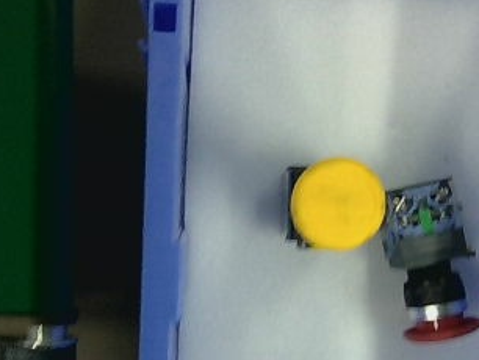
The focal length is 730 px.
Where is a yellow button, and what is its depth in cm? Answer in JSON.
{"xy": [338, 198], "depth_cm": 29.2}
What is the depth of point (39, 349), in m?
0.33
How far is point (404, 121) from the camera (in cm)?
37.0
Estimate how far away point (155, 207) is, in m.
0.26
